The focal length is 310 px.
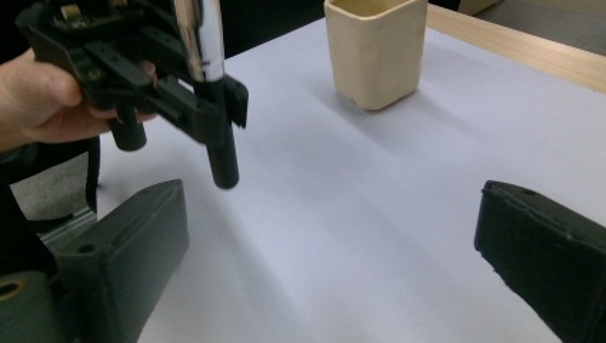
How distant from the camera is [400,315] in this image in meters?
0.21

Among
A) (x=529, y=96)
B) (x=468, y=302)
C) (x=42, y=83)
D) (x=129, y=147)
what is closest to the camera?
(x=42, y=83)

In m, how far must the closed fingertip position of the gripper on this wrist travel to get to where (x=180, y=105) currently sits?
0.09

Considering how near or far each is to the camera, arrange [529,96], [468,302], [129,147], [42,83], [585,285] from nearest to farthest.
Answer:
[585,285] → [42,83] → [468,302] → [129,147] → [529,96]

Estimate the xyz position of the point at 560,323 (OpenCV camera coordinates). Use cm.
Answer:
(5.7, 3.4, 6.8)

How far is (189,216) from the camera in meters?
0.30

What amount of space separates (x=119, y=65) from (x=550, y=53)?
0.48 m

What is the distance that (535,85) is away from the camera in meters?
0.33

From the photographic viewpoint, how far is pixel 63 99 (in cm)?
16.7

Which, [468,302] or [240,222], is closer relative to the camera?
[468,302]

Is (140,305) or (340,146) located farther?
(340,146)

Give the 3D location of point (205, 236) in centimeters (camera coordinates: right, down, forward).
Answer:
(-8.8, 6.0, 28.2)

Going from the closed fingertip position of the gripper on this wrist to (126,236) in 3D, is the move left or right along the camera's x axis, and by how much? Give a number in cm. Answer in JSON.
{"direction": "left", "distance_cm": 4.5}

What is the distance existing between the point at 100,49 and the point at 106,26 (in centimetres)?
2.0

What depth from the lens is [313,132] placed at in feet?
1.15

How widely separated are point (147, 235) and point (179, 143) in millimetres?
339

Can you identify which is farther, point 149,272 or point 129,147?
point 129,147

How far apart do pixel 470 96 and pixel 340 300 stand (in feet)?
0.86

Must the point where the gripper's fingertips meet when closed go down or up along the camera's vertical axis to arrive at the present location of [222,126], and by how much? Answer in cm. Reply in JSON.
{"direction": "up", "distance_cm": 2.9}

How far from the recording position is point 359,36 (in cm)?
28.6

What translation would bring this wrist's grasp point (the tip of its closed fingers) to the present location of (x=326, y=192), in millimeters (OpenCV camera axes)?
(14, 13, 177)

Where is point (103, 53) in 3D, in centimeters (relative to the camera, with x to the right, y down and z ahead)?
(-10.8, -6.4, 16.7)

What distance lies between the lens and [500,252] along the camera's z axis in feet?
0.27

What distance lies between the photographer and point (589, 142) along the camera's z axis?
0.27m

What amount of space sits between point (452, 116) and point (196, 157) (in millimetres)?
285

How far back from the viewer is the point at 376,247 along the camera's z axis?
24.2 cm

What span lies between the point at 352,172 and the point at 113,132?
209 mm
